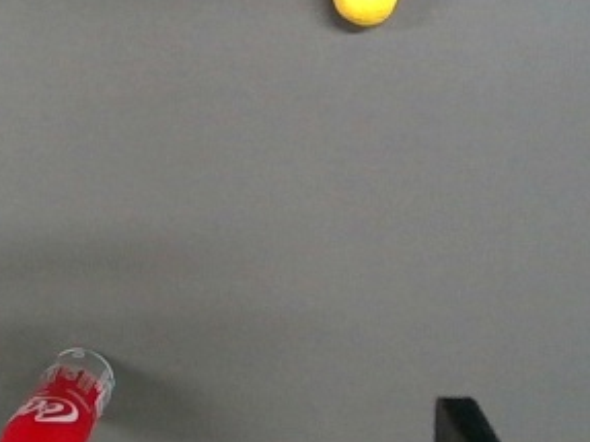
Input: Give the depth of point x=366, y=50 relative to the camera.
1. 1.225 meters
2. 0.564 meters
Output: 2.
Input: Tell me the distance between the camera and point x=366, y=225.
1. 0.332 meters
2. 0.597 meters
Output: 2.
Input: Can you tell if point x=48, y=255 is more than 0.3 meters away from the camera?
1. No
2. Yes
Output: 2.
